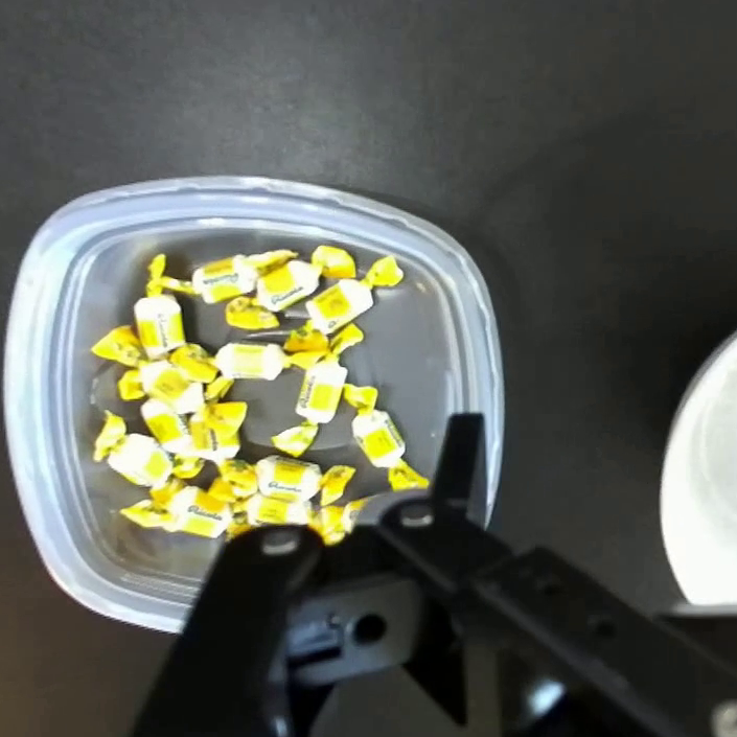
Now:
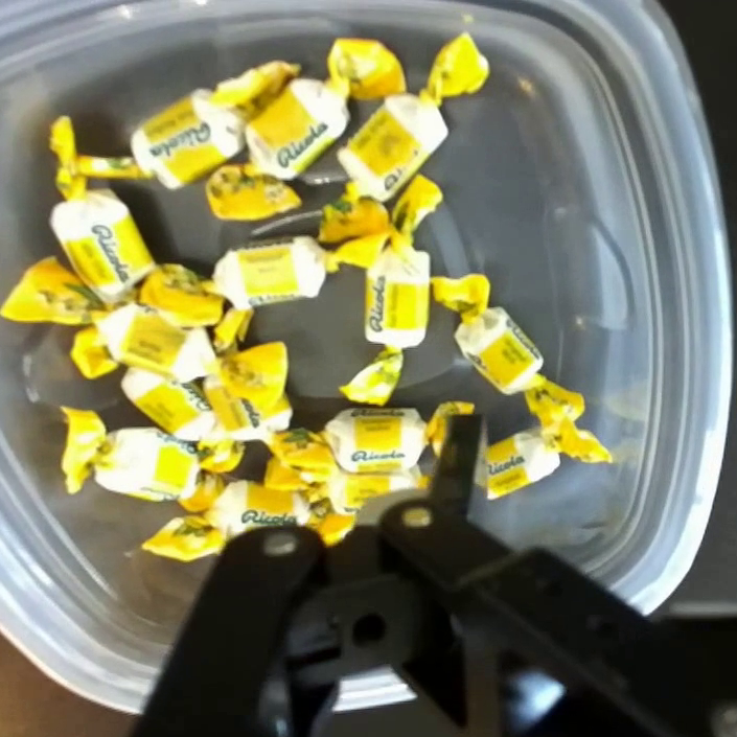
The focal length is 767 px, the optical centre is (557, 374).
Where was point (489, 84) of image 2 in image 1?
[402, 283]
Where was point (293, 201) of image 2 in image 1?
[274, 323]
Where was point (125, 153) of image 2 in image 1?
[188, 279]
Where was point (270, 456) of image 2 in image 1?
[217, 475]
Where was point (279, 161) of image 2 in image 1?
[272, 301]
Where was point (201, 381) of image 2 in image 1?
[190, 415]
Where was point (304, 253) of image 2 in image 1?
[272, 353]
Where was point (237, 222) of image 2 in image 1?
[239, 328]
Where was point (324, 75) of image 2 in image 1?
[309, 261]
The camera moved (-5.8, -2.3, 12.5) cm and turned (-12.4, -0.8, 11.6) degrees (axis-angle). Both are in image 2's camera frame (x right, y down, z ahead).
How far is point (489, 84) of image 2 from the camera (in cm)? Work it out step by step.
Same point in image 1: (402, 283)
Lens distortion: small
With the camera's turn undone = (402, 283) rotated by (12.4, 0.8, -11.6) degrees = (373, 143)
Shift in x = 373 - 489 = -116 px
Pixels from centre = 373 - 557 = -184 px
Depth = (focal length * move right - pixels from centre * move ahead) / shift = (767 * (-5.8) - (-184) * 12.5) / (-116) = (-4448.6 - (-2300)) / (-116) = -2148.6 / (-116) = 18.5 cm
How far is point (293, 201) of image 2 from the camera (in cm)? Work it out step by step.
Same point in image 1: (274, 323)
Lens distortion: small
With the camera's turn undone = (274, 323) rotated by (12.4, 0.8, -11.6) degrees = (256, 213)
Shift in x = 256 - 293 = -37 px
Pixels from centre = 256 - 557 = -301 px
Depth = (focal length * move right - pixels from centre * move ahead) / shift = (767 * (-5.8) - (-301) * 12.5) / (-37) = (-4448.6 - (-3762.5)) / (-37) = -686.1 / (-37) = 18.5 cm
